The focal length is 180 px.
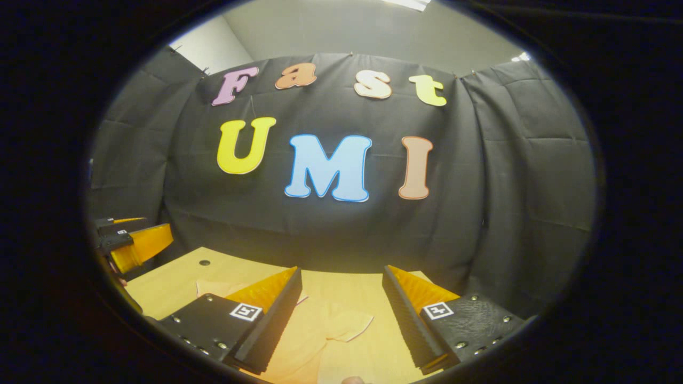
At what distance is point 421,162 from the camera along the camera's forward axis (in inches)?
26.88

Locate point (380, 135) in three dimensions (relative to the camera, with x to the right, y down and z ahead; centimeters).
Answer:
(16.7, -29.9, 68.3)

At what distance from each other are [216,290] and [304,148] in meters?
0.706

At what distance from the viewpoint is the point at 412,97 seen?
69.0cm

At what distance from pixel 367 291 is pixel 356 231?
0.923 feet

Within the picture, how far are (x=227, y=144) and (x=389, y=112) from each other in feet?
2.609

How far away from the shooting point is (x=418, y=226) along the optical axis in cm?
69.9

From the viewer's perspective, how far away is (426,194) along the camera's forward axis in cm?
68.8

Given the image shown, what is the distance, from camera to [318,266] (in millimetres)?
681

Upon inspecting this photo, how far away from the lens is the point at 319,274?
620 millimetres

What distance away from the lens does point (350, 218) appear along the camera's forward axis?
2.256ft

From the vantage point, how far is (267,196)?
0.670 meters

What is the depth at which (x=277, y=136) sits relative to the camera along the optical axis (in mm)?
667

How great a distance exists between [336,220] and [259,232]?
13.83 inches

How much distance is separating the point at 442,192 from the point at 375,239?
39.2 cm

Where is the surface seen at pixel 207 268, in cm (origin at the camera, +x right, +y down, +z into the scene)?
(-53.2, 32.3, 45.1)

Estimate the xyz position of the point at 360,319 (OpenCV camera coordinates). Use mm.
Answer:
(52, 398, 363)

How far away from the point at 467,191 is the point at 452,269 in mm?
456
